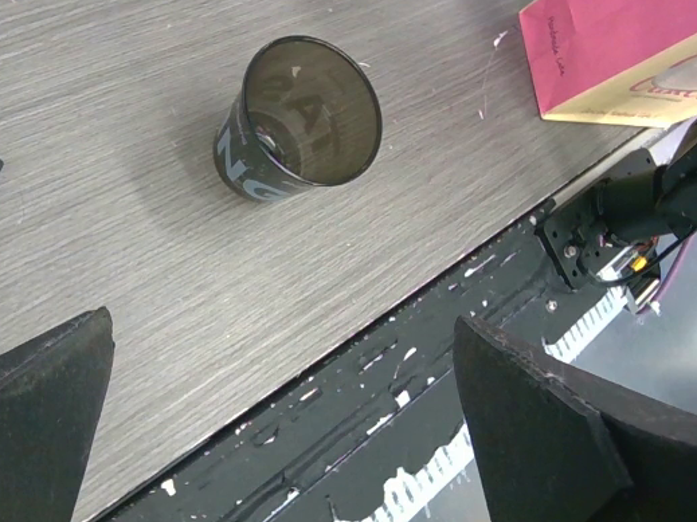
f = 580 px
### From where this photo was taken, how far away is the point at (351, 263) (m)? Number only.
0.430

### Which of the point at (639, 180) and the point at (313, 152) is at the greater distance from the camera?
point at (639, 180)

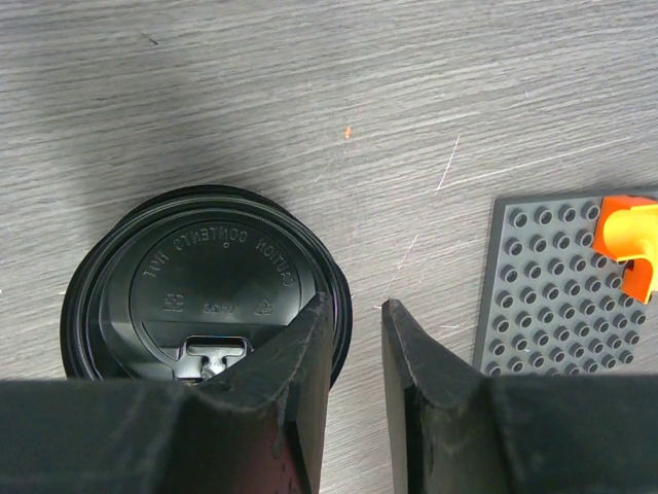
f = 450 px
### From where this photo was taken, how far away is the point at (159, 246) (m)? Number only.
0.143

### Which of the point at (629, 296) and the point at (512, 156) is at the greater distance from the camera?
point at (629, 296)

